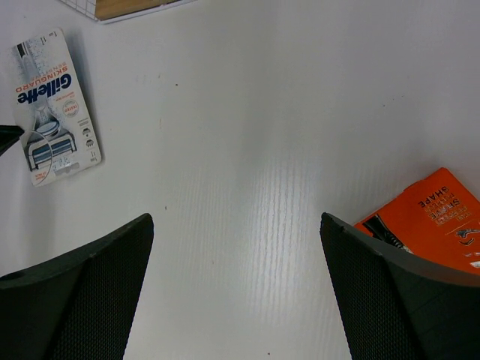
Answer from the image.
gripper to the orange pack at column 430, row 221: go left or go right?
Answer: right
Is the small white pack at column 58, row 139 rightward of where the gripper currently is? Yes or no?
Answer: no
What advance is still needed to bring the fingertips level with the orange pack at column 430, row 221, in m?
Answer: 0.022 meters
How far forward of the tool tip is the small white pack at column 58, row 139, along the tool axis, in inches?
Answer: 8.8 inches
